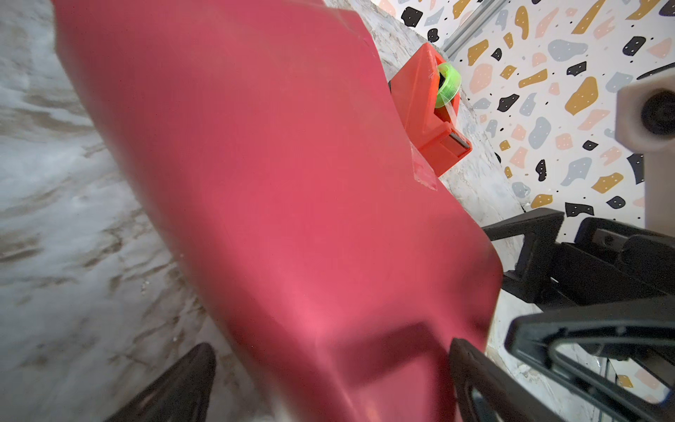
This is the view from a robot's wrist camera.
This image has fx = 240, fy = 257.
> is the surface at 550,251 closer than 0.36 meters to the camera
Yes.
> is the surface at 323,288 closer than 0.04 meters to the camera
No.
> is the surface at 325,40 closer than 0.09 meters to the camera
No.
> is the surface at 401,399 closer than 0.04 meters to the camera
No.
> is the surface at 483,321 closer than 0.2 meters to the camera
Yes.
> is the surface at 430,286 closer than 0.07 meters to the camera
No.
